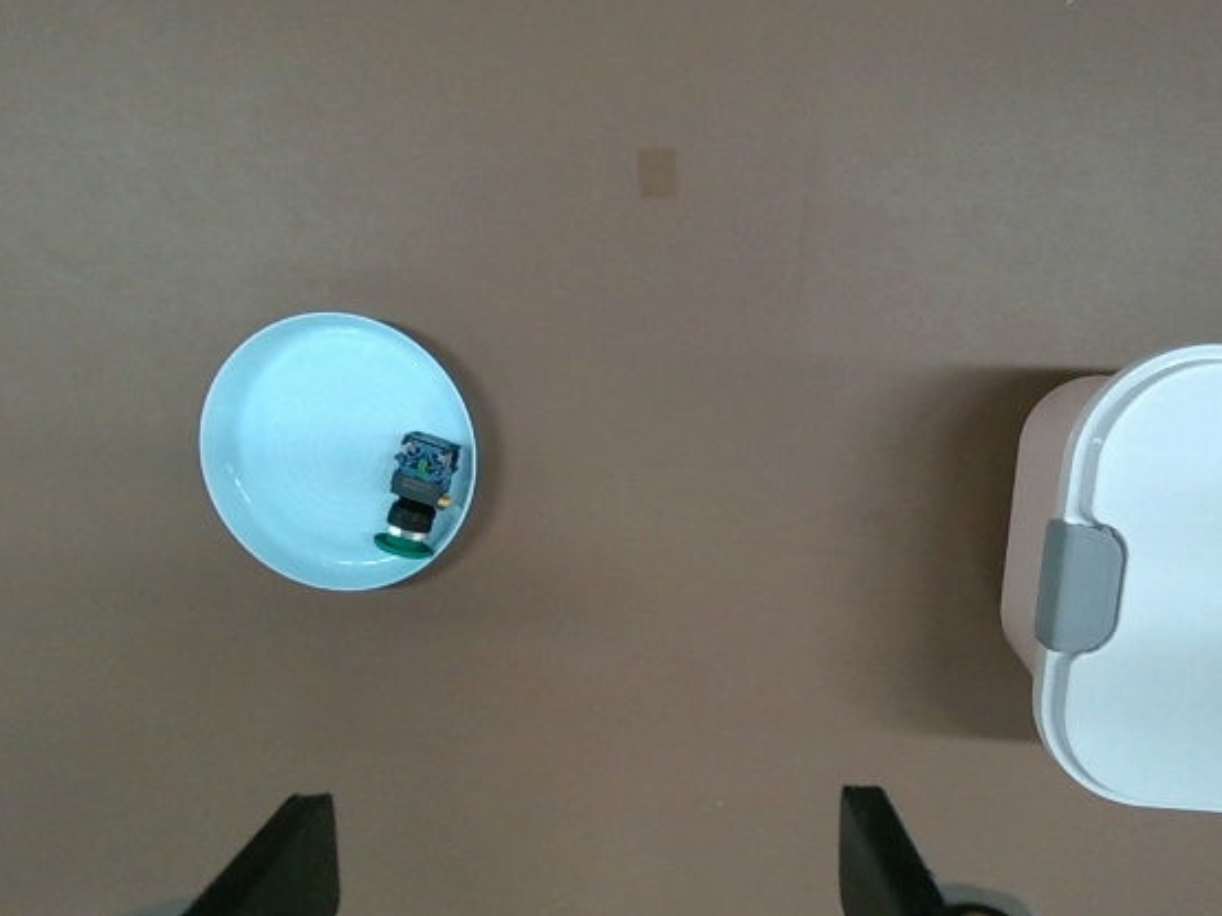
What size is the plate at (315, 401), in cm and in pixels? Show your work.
Physical size ≈ 18.4 cm
Opposite edges: (337, 313), (337, 589)
Apparent size = 589 − 313 = 276 px
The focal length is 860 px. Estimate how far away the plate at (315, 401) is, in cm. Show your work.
Distance = focal length × physical size ÷ apparent size = 860 × 18.4 ÷ 276 = 57.3 cm
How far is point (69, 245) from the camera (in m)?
0.560
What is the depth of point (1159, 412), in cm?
39.9
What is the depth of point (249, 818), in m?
0.631
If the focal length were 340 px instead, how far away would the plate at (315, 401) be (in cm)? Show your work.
Distance = focal length × physical size ÷ apparent size = 340 × 18.4 ÷ 276 = 22.7 cm
